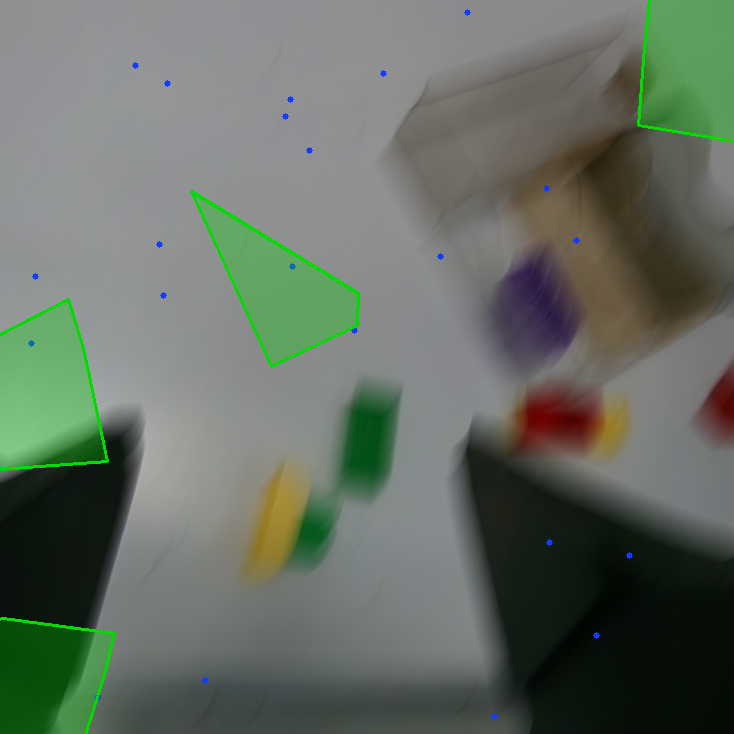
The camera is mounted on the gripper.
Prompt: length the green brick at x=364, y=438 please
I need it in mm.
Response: 64 millimetres.

